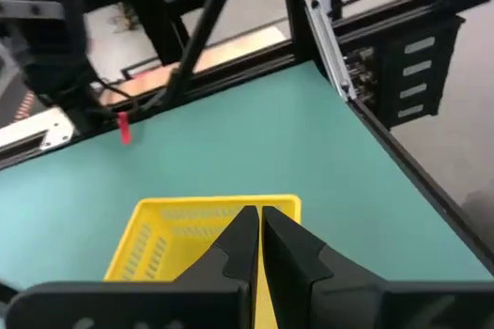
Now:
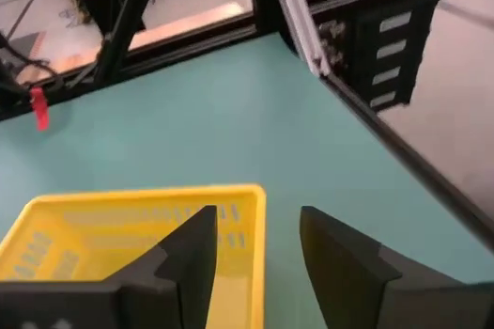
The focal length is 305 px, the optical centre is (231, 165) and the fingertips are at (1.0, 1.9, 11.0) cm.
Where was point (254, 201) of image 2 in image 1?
[292, 206]
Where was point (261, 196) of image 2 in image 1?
[298, 203]
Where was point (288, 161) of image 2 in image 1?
[320, 173]
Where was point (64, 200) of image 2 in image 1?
[163, 203]
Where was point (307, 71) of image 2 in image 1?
[337, 96]
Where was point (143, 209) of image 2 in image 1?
[216, 209]
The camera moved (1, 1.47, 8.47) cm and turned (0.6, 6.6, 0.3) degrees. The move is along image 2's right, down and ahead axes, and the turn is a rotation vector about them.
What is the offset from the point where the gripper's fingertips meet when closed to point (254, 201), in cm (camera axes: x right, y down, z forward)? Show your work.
Same point in image 1: (292, 206)
Lens distortion: small
Corrected for the turn = (292, 206) rotated by (-0.6, -6.6, -0.3) degrees = (256, 208)
Parallax in y = 208 − 201 = 7 px, too small to triangulate
Depth ≈ 16.0 cm
Right of the camera = (x − centre x) × depth / focal length = (254 − 231) × 16.0 / 305 = 1.2 cm
Down from the camera = (y − centre y) × depth / focal length = (201 − 165) × 16.0 / 305 = 1.9 cm
Offset = (right, down, depth) − fingertips = (1.2, 1.9, 16.0) − (1.0, 1.9, 11.0) = (0.2, 0.0, 5.0) cm
Between the fingers? no
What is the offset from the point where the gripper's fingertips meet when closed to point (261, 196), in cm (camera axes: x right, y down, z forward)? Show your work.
Same point in image 1: (298, 203)
Lens distortion: small
Corrected for the turn = (298, 203) rotated by (-0.6, -6.6, -0.3) degrees = (262, 205)
Parallax in y = 205 − 196 = 9 px, too small to triangulate
Depth ≈ 15.5 cm
Right of the camera = (x − centre x) × depth / focal length = (261 − 231) × 15.5 / 305 = 1.5 cm
Down from the camera = (y − centre y) × depth / focal length = (196 − 165) × 15.5 / 305 = 1.6 cm
Offset = (right, down, depth) − fingertips = (1.5, 1.6, 15.5) − (1.0, 1.9, 11.0) = (0.5, -0.3, 4.5) cm
Between the fingers? no
